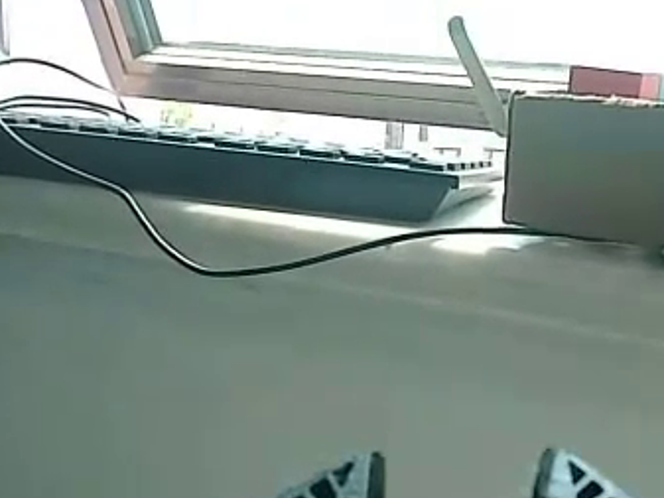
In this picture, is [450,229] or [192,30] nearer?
[450,229]

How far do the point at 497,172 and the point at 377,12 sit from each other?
0.40m

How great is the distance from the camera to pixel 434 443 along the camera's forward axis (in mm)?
382

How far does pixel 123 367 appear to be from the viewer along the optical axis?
1.497ft

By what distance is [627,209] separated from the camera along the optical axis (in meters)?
0.31

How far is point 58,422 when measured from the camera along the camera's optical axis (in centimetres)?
48.5

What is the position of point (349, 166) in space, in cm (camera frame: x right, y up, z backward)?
(0.7, 3.3, -36.2)

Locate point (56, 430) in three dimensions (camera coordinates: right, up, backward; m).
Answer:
(-0.145, -0.096, -0.487)

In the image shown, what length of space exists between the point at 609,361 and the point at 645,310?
0.04 m

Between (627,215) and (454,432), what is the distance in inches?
4.93

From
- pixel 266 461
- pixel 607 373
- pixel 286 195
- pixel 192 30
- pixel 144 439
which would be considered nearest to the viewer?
pixel 607 373

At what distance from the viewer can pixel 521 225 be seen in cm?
33.1

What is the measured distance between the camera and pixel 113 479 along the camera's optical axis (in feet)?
1.56

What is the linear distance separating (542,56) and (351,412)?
41.5 centimetres

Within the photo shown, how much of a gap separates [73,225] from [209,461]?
0.13 metres

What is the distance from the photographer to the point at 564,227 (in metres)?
0.32

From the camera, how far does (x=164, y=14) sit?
0.83 metres

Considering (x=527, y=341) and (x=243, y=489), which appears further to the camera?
(x=243, y=489)

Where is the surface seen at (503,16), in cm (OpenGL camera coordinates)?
(13.6, 18.4, -70.5)

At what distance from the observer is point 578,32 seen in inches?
26.96

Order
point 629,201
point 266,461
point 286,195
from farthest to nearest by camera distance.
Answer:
1. point 266,461
2. point 286,195
3. point 629,201

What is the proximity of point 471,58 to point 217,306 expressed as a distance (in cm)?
28.8

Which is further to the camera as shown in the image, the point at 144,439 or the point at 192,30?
the point at 192,30
